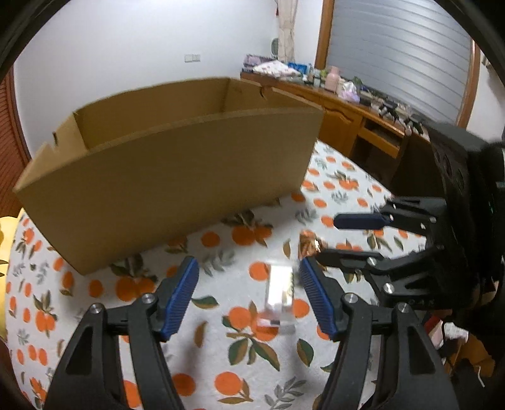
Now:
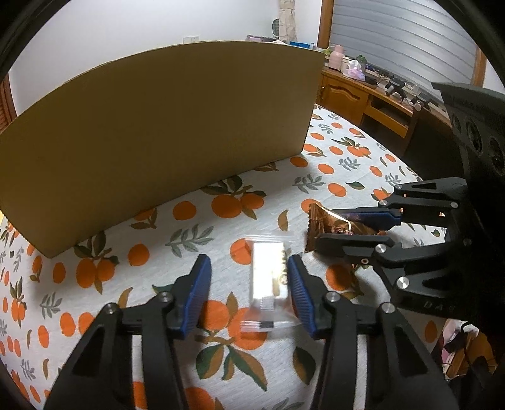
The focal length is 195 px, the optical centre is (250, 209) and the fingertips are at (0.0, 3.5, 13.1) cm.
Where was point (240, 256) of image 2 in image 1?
[257, 275]
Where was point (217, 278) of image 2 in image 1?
[241, 290]
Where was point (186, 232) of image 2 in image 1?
[214, 256]
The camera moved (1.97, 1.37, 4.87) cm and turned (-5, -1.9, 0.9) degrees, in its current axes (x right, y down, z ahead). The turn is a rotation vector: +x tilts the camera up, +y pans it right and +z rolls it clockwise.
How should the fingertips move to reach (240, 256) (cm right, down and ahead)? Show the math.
Match in image 1: (257, 275)
Lens distortion: small
Without the rotation = (257, 275) rotated by (5, 1.9, -0.9) degrees = (264, 256)
Shift in x = 264 - 240 = 24 px
Pixels from centre = 264 - 250 = 14 px
Depth = (focal length * move right - pixels from centre * move ahead) / shift = (195 * 1.97 - 14 * 4.87) / 24 = (384.15 - 68.18) / 24 = 315.97 / 24 = 13.2 cm
Right of the camera = (x - centre x) * depth / focal length = (240 - 250) * 13.2 / 195 = -0.7 cm
Down from the camera = (y - centre y) * depth / focal length = (256 - 209) * 13.2 / 195 = 3.2 cm
Offset = (right, down, depth) - fingertips = (-0.7, 3.2, 13.2) - (0.0, 3.5, 13.1) = (-0.7, -0.3, 0.1) cm
Is that point where the fingertips would close? yes
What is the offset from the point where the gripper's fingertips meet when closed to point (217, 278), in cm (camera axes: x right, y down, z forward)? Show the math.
Match in image 1: (241, 290)
Lens distortion: small
Without the rotation = (241, 290) rotated by (5, 1.9, -0.9) degrees = (249, 271)
Shift in x = 249 - 217 = 32 px
Pixels from centre = 249 - 250 = -1 px
Depth = (focal length * move right - pixels from centre * move ahead) / shift = (195 * 1.97 - (-1) * 4.87) / 32 = (384.15 - (-4.87)) / 32 = 389.02 / 32 = 12.2 cm
Right of the camera: about -2.2 cm
Down from the camera: about 4.5 cm
Offset = (right, down, depth) - fingertips = (-2.2, 4.5, 12.2) - (0.0, 3.5, 13.1) = (-2.2, 1.0, -0.9) cm
Is that point where the fingertips would close? maybe
